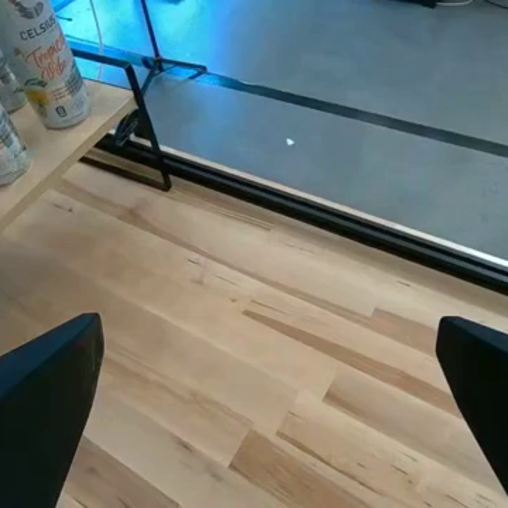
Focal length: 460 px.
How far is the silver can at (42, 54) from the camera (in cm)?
41.4
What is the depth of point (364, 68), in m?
2.237
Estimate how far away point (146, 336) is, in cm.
47.8
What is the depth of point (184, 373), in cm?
44.7
